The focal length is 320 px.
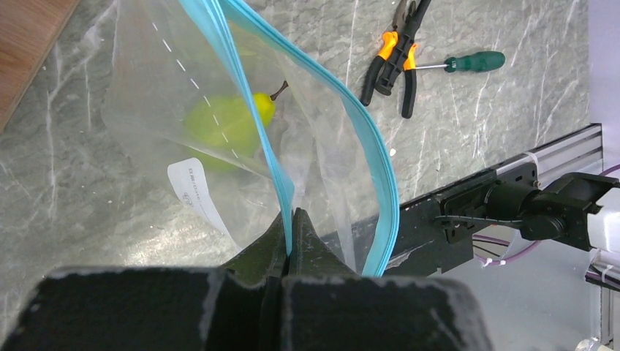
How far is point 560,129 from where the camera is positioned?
1.754 ft

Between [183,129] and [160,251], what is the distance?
0.13 metres

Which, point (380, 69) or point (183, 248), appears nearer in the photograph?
point (183, 248)

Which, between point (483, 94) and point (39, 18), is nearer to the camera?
point (39, 18)

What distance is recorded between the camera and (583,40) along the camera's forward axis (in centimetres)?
52.2

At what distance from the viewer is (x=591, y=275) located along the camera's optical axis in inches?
24.65

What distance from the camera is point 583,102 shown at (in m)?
0.55

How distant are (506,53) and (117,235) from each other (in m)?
0.56

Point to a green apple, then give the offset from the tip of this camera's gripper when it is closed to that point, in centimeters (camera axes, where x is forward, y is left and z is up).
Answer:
[227, 124], offset (15.0, 7.1, 6.8)

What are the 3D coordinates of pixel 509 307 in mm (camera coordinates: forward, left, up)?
(552, -355, -230)

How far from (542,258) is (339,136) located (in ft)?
1.56

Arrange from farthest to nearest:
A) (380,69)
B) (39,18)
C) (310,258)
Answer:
(380,69) > (39,18) > (310,258)

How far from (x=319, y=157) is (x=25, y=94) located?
27.8 cm

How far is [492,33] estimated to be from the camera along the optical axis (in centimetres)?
44.5

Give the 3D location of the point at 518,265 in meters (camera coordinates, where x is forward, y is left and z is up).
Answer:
(0.542, -0.364, -0.152)

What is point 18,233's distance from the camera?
27.6cm

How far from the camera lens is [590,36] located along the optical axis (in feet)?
1.74

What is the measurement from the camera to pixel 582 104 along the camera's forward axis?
1.795 ft
